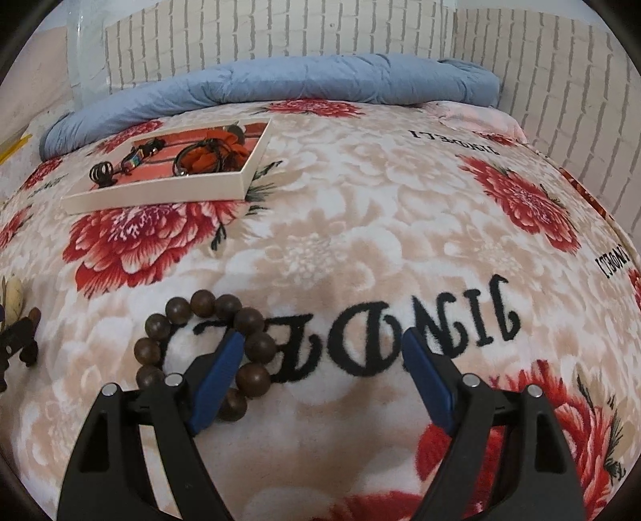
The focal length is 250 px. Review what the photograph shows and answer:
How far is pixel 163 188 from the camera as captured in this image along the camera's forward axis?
0.229m

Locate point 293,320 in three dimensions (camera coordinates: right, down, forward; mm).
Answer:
(-18, 37, 157)

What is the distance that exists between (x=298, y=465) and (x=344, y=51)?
135.3 cm

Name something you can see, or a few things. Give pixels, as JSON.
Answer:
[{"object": "wooden bead bracelet", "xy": [208, 344]}]

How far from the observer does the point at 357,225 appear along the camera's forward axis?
0.221 metres

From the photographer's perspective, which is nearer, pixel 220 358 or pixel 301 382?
pixel 220 358

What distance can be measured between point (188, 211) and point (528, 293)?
35.6 cm

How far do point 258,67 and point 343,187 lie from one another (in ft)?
2.318

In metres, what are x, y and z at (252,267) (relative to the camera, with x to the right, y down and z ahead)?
(-0.055, 0.004, 0.190)

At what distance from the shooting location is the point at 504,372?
0.122m

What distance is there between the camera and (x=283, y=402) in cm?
11.8

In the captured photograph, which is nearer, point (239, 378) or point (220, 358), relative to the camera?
point (220, 358)

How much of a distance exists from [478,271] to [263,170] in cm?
27.7

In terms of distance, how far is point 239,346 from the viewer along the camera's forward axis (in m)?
0.107

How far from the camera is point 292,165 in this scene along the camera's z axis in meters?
0.309

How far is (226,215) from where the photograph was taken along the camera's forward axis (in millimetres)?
235

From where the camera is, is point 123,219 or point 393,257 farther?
point 123,219

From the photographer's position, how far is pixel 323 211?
0.780ft
